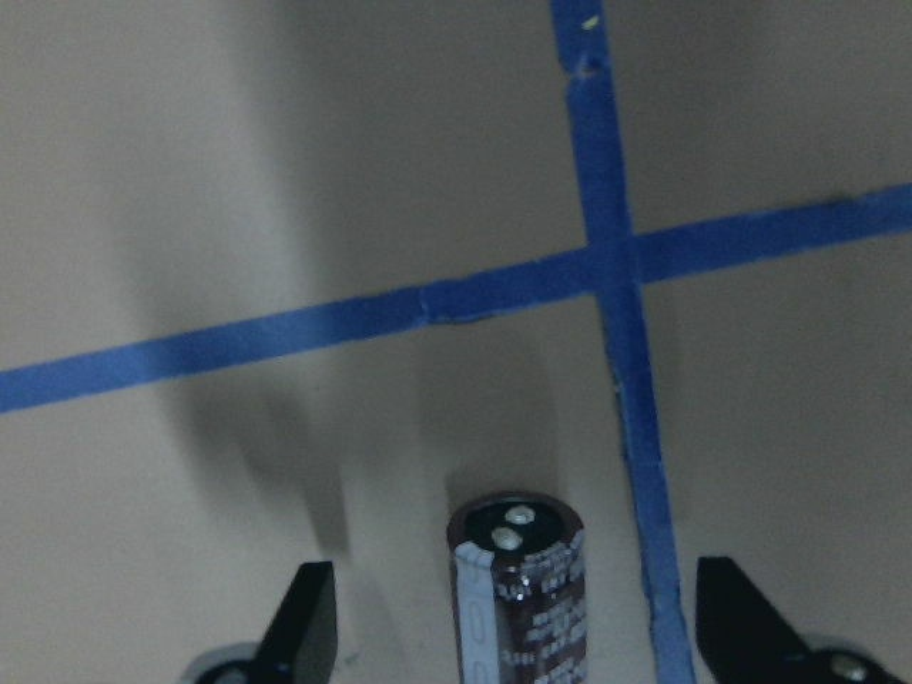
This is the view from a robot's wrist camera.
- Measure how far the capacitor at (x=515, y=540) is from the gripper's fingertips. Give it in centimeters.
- Estimated at 1.6cm.
